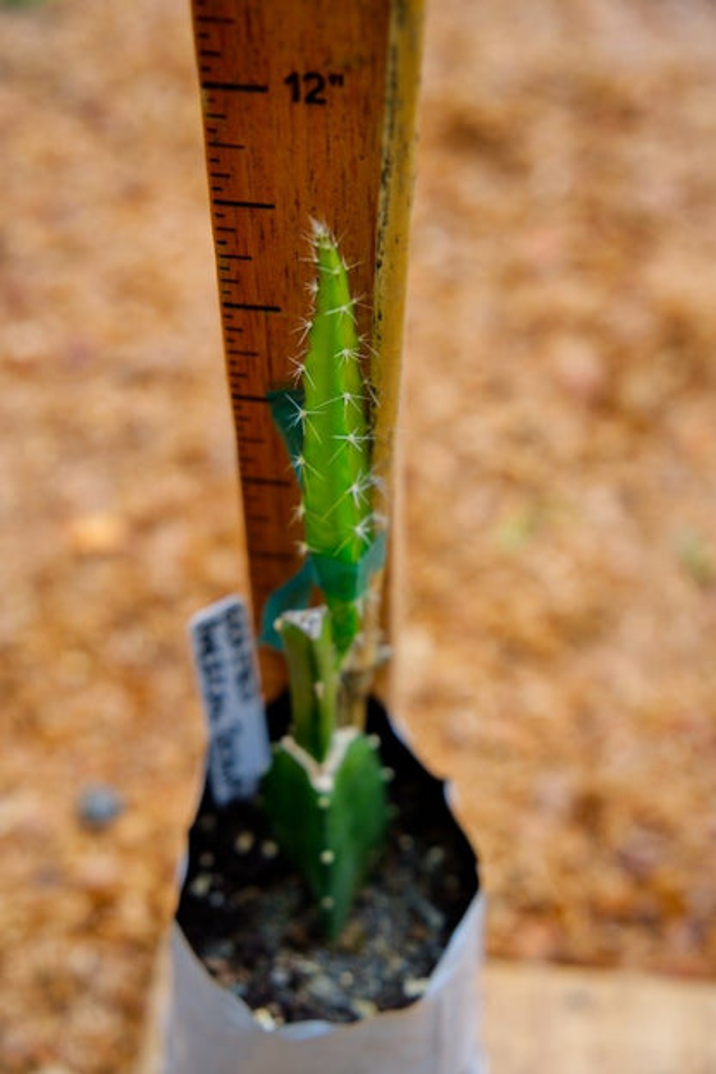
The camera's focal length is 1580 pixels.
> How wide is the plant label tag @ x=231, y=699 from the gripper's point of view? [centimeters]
1.7
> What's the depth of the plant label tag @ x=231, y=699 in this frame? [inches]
18.2
